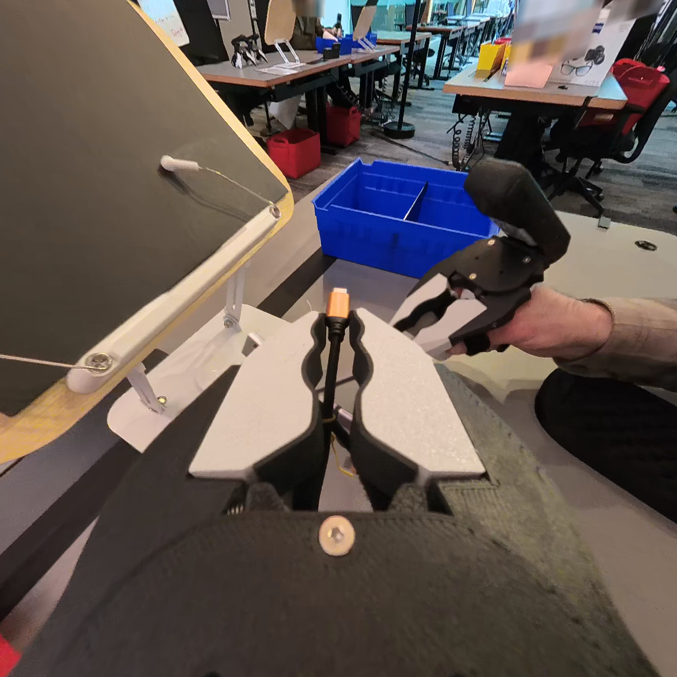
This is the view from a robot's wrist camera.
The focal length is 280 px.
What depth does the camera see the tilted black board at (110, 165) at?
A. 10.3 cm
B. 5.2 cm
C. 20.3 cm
C.

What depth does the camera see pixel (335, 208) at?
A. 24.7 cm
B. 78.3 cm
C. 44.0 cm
C.

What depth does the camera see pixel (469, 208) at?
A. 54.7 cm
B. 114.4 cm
A.

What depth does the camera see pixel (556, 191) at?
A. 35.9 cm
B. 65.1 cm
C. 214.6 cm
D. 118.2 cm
C.

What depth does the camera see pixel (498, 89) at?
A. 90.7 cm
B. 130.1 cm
B.

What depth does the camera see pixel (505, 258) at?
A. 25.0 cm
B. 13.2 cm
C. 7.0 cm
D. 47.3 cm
A.

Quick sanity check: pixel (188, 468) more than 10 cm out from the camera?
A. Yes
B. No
B.

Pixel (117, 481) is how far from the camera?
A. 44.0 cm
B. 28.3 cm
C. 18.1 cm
B.

